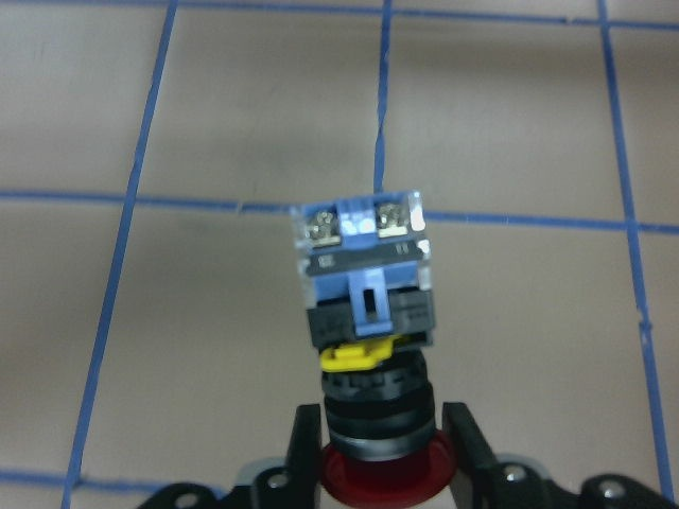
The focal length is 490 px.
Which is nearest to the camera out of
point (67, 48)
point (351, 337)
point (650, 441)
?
point (351, 337)

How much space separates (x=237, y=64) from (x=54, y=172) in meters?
0.215

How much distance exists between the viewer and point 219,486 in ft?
1.297

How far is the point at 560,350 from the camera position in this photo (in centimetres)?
42.8

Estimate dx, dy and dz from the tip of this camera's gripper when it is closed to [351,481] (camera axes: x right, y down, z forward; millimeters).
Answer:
(-10, 1, -34)

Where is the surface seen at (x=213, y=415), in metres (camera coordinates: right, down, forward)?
(-0.108, 0.133, 0.413)

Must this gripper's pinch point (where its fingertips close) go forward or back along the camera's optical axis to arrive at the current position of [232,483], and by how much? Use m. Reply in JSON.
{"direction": "forward", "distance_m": 0.235}

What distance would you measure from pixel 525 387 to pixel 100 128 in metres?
0.478

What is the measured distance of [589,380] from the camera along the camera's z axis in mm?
420

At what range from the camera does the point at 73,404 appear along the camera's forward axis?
0.416m

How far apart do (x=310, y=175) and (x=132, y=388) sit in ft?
0.824

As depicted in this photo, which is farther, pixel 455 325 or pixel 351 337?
pixel 455 325

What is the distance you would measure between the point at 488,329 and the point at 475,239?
0.085 m

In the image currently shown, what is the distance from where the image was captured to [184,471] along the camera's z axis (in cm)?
39.9

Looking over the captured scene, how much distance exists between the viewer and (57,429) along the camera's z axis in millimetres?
409

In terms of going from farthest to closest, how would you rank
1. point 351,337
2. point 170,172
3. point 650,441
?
1. point 170,172
2. point 650,441
3. point 351,337

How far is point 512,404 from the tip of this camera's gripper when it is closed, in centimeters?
29.3

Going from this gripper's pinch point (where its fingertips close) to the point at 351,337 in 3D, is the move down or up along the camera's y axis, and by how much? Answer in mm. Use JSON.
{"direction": "up", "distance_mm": 37}

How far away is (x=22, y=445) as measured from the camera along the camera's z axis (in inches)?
15.97

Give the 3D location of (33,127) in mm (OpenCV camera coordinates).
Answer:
(-317, -132, 503)

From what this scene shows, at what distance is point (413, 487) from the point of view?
125 millimetres

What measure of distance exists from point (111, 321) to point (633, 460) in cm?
45.8

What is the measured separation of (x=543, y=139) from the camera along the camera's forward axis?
1.624 feet

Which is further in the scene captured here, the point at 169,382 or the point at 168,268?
the point at 168,268

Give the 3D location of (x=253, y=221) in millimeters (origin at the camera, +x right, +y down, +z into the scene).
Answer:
(-85, -34, 469)

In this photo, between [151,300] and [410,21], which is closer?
[151,300]

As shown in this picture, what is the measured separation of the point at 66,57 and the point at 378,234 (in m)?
0.552
